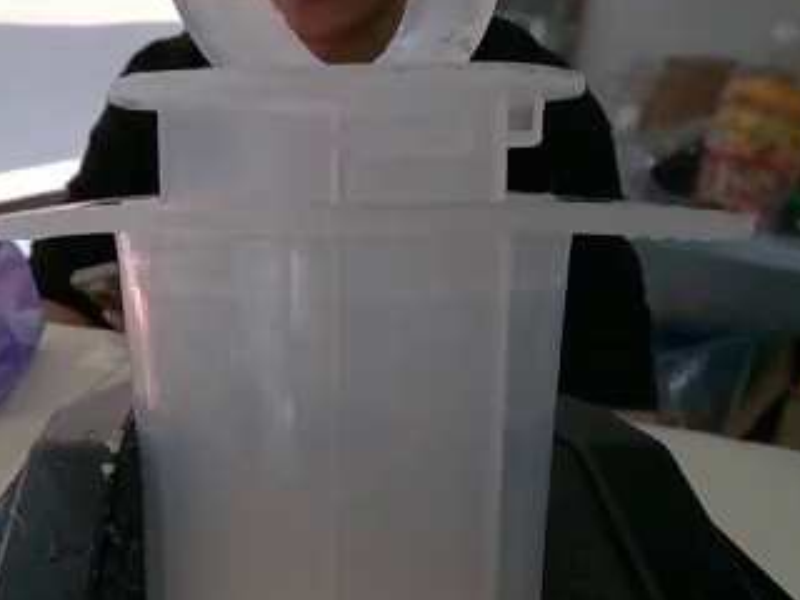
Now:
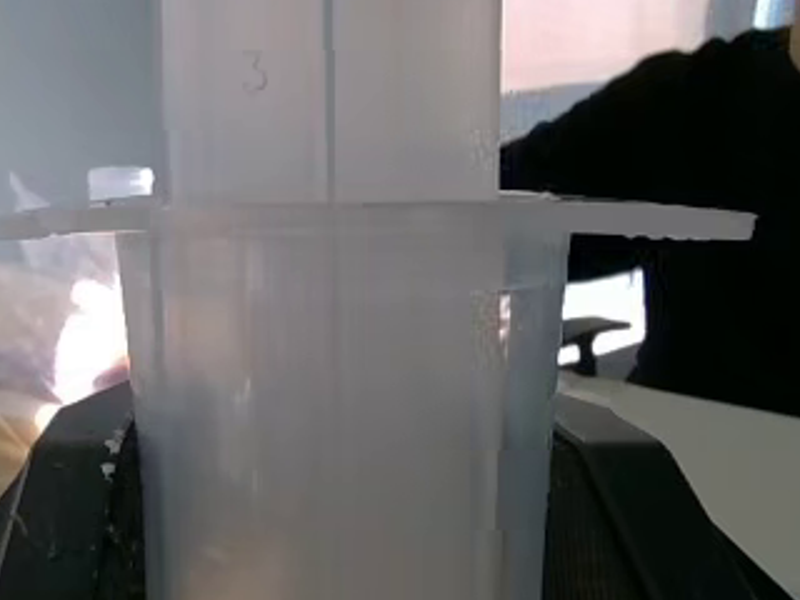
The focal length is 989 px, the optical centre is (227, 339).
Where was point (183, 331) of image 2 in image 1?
moved
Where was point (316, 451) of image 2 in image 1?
moved
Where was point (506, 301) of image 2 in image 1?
moved
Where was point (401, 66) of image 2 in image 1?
moved
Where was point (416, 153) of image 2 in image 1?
moved
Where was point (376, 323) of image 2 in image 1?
moved
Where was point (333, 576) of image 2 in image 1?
moved
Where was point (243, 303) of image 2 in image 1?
moved
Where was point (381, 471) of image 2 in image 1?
moved
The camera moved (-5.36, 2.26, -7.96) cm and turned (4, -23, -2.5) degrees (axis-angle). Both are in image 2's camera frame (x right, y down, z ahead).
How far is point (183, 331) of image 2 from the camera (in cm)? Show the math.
Same point in image 1: it moved, so can't triangulate
Depth ≈ 7.9 cm
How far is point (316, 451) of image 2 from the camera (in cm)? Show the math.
Same point in image 1: it moved, so can't triangulate
Depth ≈ 7.7 cm
